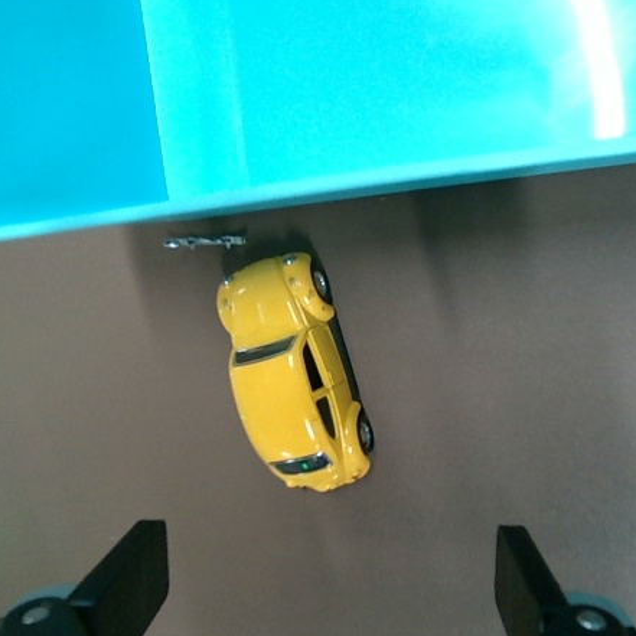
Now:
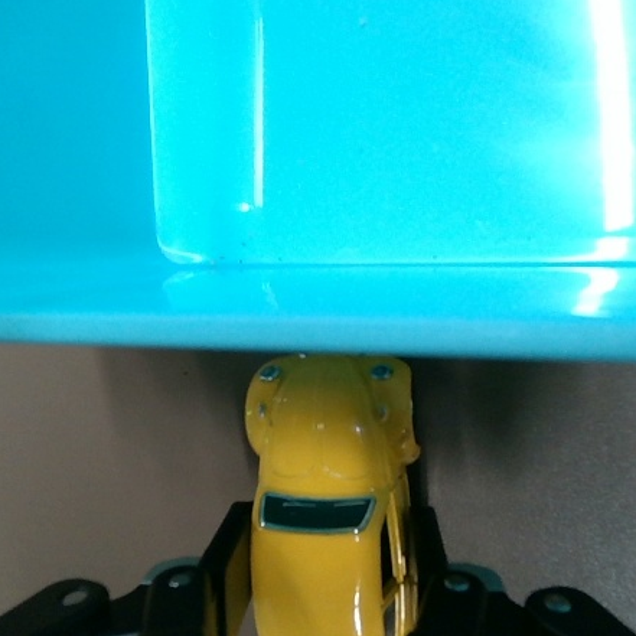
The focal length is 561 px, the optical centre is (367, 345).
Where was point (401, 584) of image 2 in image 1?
[331, 389]
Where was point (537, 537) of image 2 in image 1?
[432, 365]
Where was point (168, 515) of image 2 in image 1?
[193, 388]
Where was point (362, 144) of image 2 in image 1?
[294, 117]
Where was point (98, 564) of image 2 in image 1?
[150, 431]
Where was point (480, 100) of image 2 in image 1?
[364, 80]
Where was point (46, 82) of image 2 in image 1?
[92, 99]
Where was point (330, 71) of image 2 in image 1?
[269, 71]
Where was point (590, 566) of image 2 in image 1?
[467, 380]
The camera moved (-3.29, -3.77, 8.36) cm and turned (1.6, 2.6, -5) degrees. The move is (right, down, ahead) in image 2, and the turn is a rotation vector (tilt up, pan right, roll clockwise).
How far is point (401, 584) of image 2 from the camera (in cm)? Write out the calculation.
Match in image 1: (331, 389)
Lens distortion: small
Without the rotation = (331, 389) rotated by (-1.6, -2.6, 5) degrees = (301, 401)
Parallax in y = 401 − 584 = -183 px
Pixels from centre = 401 − 345 = 56 px
Depth = (focal length × move down − pixels from centre × move ahead) / parallax = (561 × (-3.77) − 56 × 8.36) / (-183) = (-2114.97 − 468.16) / (-183) = -2583.13 / (-183) = 14.1 cm
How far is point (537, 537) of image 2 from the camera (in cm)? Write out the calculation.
Match in image 1: (432, 365)
Lens distortion: small
Without the rotation = (432, 365) rotated by (-1.6, -2.6, 5) degrees = (404, 385)
Parallax in y = 385 − 537 = -152 px
Pixels from centre = 385 − 345 = 40 px
Depth = (focal length × move down − pixels from centre × move ahead) / parallax = (561 × (-3.77) − 40 × 8.36) / (-152) = (-2114.97 − 334.4) / (-152) = -2449.37 / (-152) = 16.1 cm
